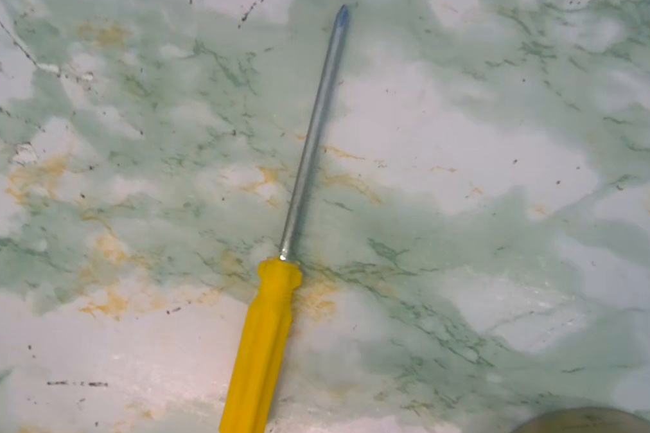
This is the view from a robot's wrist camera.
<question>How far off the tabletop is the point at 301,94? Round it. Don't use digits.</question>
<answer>Zero centimetres.</answer>
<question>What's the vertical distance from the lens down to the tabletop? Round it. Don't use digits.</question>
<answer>Seventeen centimetres.</answer>
